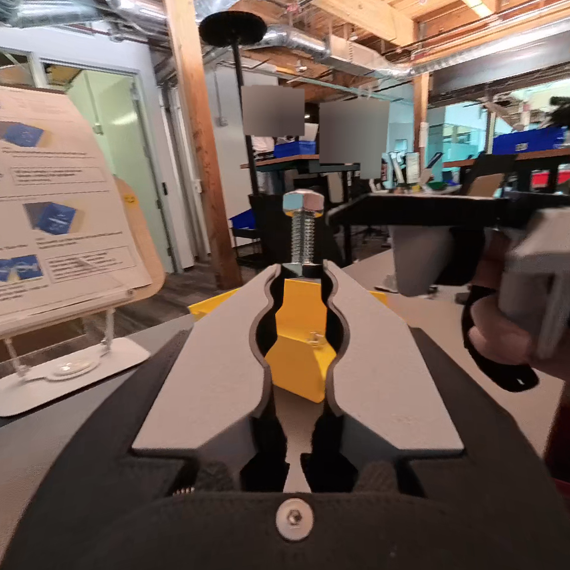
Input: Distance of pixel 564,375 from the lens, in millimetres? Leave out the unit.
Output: 184
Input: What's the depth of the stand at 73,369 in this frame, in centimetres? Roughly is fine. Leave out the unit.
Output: 60
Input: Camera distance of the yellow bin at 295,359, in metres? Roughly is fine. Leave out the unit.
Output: 0.43
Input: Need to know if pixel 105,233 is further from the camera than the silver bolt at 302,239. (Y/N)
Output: Y.
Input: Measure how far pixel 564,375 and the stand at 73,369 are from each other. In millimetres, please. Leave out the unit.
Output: 694
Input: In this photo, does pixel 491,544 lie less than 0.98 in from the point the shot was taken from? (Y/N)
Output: N.
